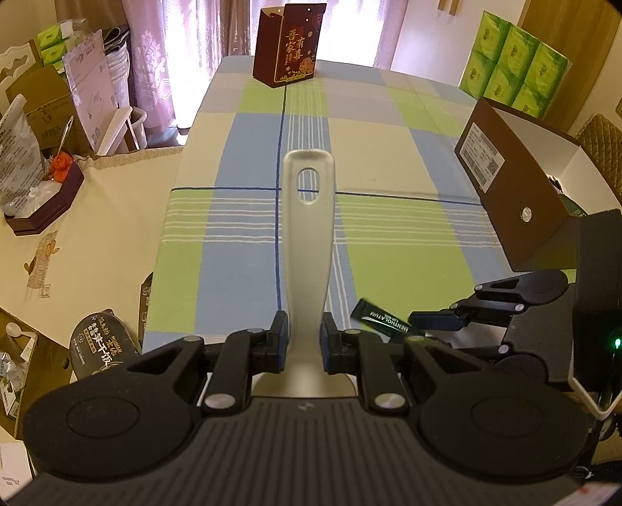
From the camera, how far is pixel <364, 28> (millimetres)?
That's 1123 mm.
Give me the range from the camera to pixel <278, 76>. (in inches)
The depth is 17.9 in.
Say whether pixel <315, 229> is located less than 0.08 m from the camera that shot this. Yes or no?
no
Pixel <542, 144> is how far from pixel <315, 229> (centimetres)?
Straight line: 57.0 cm.
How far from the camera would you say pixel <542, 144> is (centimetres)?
Estimated at 40.1 cm.
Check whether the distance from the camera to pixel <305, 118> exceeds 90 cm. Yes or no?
no
